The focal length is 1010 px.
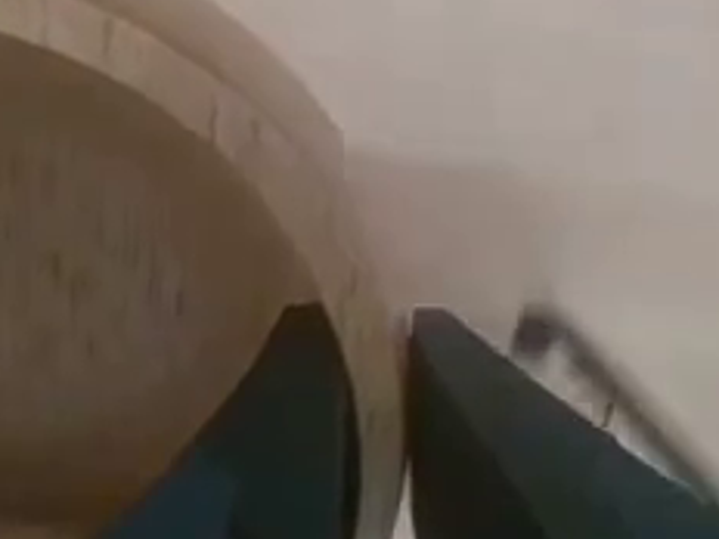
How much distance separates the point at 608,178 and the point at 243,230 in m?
0.184

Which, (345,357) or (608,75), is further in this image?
(608,75)

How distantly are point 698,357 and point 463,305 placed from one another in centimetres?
7.9

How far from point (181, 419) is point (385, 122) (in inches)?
5.87

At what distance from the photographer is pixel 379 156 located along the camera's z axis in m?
0.277

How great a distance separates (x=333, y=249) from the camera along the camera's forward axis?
93 mm

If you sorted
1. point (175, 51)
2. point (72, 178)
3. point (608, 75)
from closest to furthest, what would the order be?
point (175, 51), point (72, 178), point (608, 75)

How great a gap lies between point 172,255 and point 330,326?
4.5cm

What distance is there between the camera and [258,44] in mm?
260

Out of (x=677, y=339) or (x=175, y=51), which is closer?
(x=175, y=51)

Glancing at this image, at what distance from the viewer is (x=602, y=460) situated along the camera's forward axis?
0.232 feet

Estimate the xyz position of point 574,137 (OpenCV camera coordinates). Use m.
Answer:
(0.060, -0.038, 0.286)

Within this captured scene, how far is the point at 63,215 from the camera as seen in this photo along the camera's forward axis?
131mm

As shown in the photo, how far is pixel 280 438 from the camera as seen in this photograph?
0.073 metres

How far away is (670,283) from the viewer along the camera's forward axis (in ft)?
1.012

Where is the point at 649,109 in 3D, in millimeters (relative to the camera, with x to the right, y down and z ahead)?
(81, -45, 287)

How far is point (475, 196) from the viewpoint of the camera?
28.7 cm

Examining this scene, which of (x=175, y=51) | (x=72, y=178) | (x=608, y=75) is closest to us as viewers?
(x=175, y=51)

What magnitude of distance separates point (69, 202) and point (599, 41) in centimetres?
18.8

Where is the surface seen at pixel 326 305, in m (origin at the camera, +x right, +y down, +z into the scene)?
(-0.003, 0.003, 0.095)

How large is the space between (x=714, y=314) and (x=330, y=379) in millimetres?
256

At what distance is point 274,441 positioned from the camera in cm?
7.2

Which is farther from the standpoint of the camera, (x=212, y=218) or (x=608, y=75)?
(x=608, y=75)
